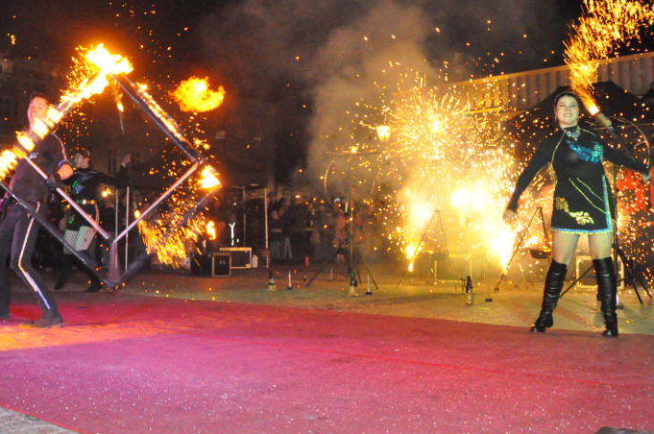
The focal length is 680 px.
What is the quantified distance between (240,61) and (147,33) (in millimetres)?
5560

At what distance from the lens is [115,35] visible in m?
14.4

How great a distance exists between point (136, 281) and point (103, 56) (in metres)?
4.22

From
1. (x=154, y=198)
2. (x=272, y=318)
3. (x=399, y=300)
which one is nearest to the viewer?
(x=272, y=318)

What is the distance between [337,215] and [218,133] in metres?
5.90

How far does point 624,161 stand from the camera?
20.9 feet

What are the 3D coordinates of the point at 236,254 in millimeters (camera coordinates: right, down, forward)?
(-2270, 950, 16993)

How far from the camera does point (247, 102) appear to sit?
2583 cm

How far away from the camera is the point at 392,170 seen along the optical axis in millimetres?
18289

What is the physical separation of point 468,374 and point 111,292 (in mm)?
6966

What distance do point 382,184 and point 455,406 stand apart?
50.1ft

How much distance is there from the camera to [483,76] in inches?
738

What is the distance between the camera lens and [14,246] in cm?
630

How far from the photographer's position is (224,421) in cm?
326

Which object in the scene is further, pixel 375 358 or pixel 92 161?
pixel 92 161

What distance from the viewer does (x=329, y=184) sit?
2322cm

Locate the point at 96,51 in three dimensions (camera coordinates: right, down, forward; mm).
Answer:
(-4098, -2950, 11753)

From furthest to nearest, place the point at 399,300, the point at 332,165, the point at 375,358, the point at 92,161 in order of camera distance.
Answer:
the point at 92,161 → the point at 332,165 → the point at 399,300 → the point at 375,358

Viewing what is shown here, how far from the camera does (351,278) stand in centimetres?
1007

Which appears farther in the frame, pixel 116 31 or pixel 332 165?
pixel 332 165

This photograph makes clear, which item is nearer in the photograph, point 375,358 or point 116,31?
point 375,358

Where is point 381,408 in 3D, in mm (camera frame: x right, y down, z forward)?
(276, 982, 3568)

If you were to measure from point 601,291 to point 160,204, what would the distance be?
44.4ft
